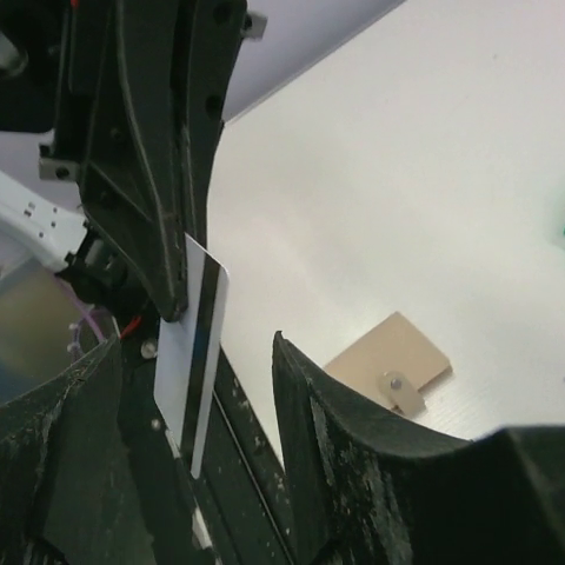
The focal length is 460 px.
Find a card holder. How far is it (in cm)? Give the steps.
Pixel: (389, 360)
Endpoints: (359, 339), (422, 394)
Size in the image = √((422 - 359)² + (394 - 339)²) = 84 px
Actual size ≈ 7.7 cm
Depth = focal length × actual size / size in the image = 460 × 7.7 / 84 = 42.2 cm
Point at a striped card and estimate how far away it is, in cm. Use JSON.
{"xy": [192, 359], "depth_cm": 16.9}
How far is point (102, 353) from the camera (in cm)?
12.5
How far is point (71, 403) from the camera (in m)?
0.094
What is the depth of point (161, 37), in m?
0.164
